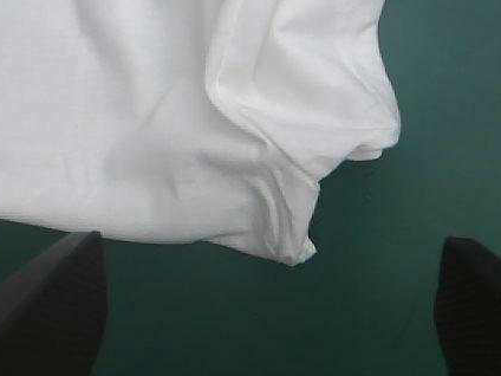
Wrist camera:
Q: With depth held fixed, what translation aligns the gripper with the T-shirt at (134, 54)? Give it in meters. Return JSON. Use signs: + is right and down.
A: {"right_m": -0.063, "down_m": -0.007}
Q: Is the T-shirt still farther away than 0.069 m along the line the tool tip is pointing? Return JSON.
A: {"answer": true}
